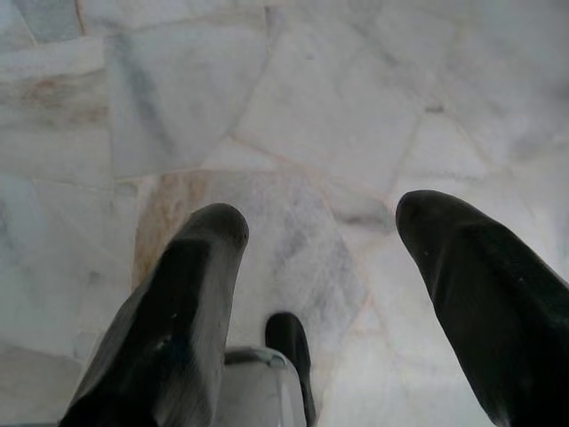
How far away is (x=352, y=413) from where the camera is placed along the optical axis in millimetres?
611

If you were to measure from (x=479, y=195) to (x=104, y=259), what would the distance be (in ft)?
2.326

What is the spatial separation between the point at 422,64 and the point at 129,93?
59.1cm

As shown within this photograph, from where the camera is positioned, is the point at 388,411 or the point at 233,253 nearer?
the point at 233,253

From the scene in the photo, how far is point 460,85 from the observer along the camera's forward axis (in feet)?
2.271

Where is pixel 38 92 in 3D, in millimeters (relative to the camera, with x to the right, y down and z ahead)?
(-527, -249, 768)

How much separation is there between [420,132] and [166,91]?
19.93 inches

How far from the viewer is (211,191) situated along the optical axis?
686 mm

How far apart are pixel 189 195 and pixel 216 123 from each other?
151 millimetres

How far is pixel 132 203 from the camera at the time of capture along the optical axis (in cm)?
69.6

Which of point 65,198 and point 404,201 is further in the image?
point 65,198

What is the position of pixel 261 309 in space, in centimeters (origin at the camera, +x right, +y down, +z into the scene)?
(-4.1, 18.1, 64.6)

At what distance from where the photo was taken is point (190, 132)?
2.322ft

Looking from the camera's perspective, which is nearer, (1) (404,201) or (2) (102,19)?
(1) (404,201)

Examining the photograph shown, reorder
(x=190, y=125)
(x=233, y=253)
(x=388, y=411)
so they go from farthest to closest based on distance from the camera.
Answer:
(x=190, y=125) → (x=388, y=411) → (x=233, y=253)

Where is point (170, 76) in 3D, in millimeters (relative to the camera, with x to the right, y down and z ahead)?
(-233, -268, 732)

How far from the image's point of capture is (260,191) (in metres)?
0.678

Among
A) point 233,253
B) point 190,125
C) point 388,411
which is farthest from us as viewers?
point 190,125

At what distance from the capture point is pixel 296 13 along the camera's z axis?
734 millimetres

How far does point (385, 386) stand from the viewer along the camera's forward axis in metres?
0.613

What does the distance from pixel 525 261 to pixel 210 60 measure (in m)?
0.763

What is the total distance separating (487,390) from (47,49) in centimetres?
98.2

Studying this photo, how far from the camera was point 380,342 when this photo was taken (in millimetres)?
623
